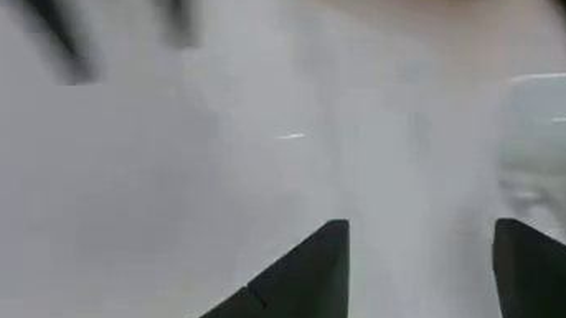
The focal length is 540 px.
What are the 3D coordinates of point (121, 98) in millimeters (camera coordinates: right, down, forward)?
(-98, -38, 351)

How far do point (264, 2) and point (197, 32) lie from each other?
2.26 inches

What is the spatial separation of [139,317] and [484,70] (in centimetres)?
26.0

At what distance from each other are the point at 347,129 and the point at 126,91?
141 mm

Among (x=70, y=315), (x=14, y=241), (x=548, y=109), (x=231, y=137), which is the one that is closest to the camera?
(x=548, y=109)

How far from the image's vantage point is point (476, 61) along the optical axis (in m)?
0.356

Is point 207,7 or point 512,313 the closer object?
point 512,313

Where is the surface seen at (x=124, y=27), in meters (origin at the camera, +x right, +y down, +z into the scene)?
(-0.109, -0.093, 0.394)

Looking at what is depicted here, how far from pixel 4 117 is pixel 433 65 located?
269 mm

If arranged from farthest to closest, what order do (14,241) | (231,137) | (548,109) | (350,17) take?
(350,17) > (231,137) > (14,241) > (548,109)

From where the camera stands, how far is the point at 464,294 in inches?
10.00

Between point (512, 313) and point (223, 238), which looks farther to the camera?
point (223, 238)

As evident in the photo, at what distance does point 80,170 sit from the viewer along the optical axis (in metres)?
0.316

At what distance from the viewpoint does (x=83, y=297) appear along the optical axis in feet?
0.881

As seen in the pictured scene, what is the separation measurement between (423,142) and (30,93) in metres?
0.244

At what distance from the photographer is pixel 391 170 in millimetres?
303

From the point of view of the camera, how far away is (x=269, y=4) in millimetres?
405

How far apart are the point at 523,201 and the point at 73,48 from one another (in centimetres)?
21.8

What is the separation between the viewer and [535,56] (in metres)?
0.358

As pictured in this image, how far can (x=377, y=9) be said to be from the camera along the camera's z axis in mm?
397

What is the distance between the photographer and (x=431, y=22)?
38.5 centimetres

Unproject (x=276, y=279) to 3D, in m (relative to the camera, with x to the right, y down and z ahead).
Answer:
(-0.001, 0.017, 0.078)

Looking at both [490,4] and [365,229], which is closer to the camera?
[365,229]
